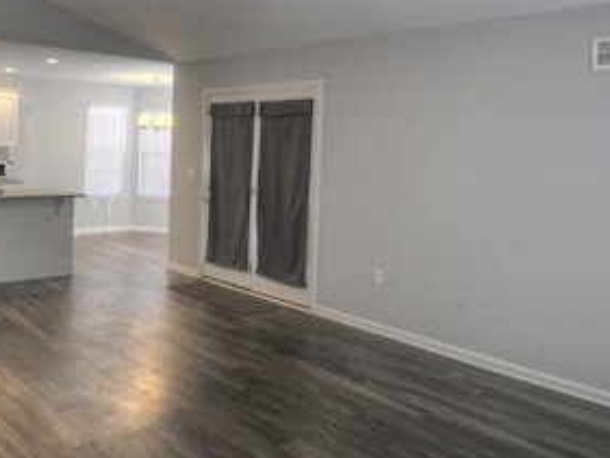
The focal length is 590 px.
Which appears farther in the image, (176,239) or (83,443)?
(176,239)

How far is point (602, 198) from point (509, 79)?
965mm

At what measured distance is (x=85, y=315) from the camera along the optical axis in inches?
193

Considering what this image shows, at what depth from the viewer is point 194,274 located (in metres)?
6.71

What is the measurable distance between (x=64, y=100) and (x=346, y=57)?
5391mm

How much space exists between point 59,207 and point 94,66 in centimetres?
201

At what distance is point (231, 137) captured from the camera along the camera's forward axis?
6.22 meters

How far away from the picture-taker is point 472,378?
4453 mm

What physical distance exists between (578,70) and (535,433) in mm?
2210

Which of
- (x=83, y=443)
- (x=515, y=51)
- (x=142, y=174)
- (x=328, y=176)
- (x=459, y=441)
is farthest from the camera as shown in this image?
(x=142, y=174)

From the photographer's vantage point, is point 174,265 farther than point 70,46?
Yes

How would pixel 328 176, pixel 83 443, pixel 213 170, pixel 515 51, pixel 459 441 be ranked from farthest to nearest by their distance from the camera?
1. pixel 213 170
2. pixel 328 176
3. pixel 515 51
4. pixel 459 441
5. pixel 83 443

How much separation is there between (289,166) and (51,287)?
2.70 meters

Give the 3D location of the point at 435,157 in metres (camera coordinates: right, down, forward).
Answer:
(0.95, -0.58, 4.77)

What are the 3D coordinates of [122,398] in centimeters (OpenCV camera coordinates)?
(-108, 98, 344)

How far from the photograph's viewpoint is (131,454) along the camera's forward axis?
2.86m

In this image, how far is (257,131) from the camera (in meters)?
5.97

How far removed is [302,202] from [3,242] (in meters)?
3.08

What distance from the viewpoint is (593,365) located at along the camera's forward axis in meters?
4.27

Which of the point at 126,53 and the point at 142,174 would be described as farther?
the point at 142,174

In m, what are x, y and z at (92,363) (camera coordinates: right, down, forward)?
(-1.44, 0.90, 3.89)

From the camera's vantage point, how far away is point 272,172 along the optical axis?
588 centimetres

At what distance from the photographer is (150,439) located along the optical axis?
9.91ft
